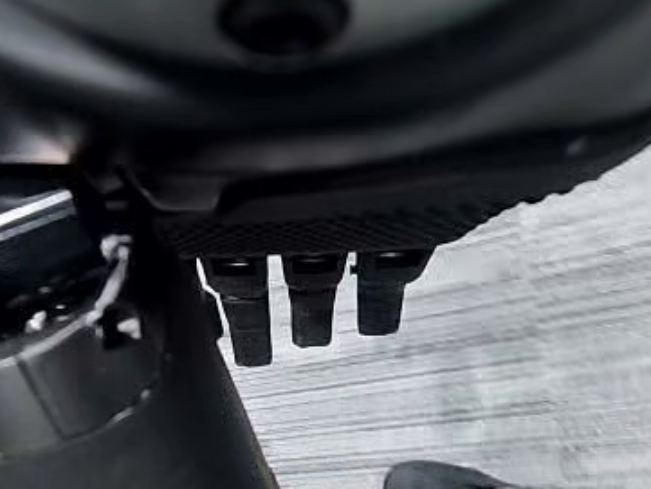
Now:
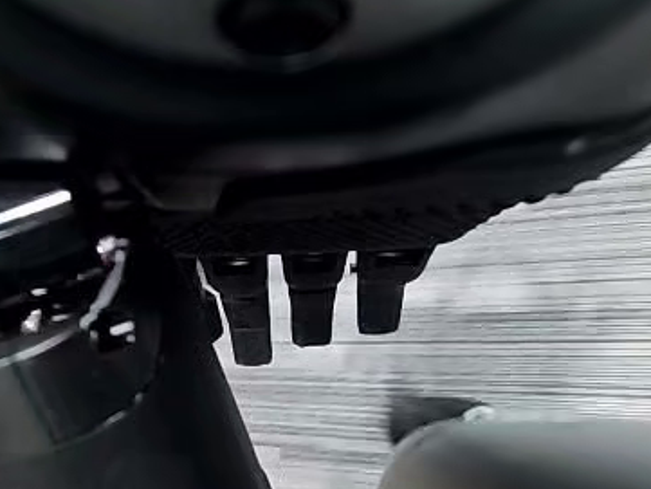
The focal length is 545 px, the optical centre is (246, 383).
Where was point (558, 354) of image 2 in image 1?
[379, 398]
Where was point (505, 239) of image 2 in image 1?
hidden
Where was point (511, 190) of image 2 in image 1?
on the gripper
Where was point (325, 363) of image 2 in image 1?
hidden
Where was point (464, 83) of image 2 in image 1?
on the gripper
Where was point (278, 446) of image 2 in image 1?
out of view
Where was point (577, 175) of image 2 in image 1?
on the gripper
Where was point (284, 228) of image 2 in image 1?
on the gripper
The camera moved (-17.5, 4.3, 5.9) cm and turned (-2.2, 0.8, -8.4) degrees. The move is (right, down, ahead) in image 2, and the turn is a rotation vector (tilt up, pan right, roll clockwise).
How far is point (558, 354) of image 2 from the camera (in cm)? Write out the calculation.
Match in image 1: (379, 398)
Lens distortion: small
With the camera's turn undone = (379, 398) rotated by (2.2, -0.8, 8.4) degrees = (369, 396)
Disparity in x = 369 - 558 = -189 px
Pixels from centre = 369 - 246 = 123 px
Depth = (focal length * move right - pixels from centre * move ahead) / disparity = (545 * (-17.5) - 123 * 5.9) / (-189) = (-9537.5 - 725.7) / (-189) = -10263.2 / (-189) = 54.3 cm
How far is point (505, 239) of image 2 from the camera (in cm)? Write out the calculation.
Match in image 1: hidden, so can't triangulate
Depth: about 57.4 cm
